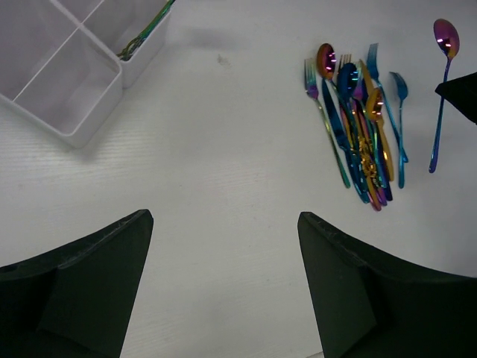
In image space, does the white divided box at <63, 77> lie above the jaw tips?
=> yes
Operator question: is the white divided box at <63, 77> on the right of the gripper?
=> no
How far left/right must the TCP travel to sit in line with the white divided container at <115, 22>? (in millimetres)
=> 131 left
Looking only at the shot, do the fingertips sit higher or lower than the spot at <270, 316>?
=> higher
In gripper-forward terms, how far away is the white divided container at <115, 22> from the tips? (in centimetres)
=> 26.3
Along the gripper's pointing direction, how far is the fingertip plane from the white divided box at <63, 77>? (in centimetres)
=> 18.9
